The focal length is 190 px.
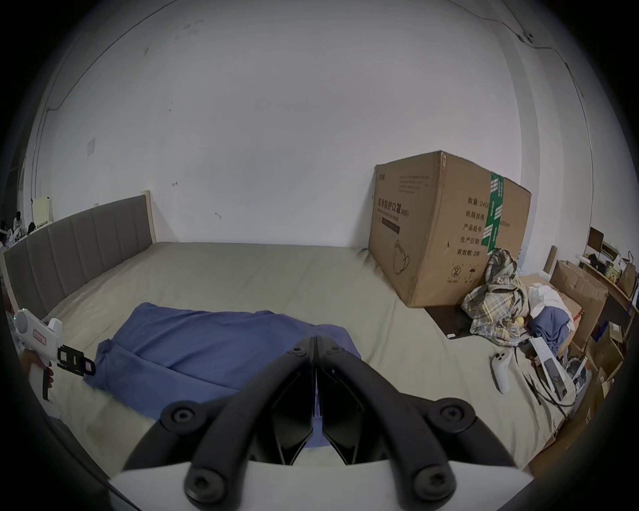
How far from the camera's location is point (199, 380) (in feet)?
0.899

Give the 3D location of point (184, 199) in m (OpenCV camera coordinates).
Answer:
(-0.884, -0.368, 0.996)

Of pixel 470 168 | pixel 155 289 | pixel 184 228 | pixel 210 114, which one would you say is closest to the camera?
pixel 470 168

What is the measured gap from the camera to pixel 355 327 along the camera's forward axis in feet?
1.582

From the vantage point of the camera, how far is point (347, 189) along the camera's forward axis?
3.262 feet

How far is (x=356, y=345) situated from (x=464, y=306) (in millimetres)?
446

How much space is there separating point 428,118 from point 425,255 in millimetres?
924

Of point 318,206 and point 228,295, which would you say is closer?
point 228,295

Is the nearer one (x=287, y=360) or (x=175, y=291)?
(x=287, y=360)

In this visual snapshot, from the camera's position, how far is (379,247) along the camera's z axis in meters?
0.921

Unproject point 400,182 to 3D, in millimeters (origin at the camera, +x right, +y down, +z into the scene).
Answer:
(321, -293, 671)

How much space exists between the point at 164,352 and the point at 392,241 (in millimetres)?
860

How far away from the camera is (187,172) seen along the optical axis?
93.1 cm

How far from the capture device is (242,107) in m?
0.801

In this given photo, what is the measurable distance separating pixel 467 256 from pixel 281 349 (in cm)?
62.0

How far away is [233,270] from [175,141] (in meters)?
0.993

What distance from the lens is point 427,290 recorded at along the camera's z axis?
554 mm

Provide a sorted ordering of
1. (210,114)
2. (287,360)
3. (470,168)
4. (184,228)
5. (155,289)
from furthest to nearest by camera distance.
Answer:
(184,228), (210,114), (155,289), (470,168), (287,360)

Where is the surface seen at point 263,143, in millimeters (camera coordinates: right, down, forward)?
(-309, -619, 893)

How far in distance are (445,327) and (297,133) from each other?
1089 mm

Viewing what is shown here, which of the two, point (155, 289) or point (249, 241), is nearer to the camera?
point (155, 289)

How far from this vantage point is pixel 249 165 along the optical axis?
937 millimetres

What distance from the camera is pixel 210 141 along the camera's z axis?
0.870 m
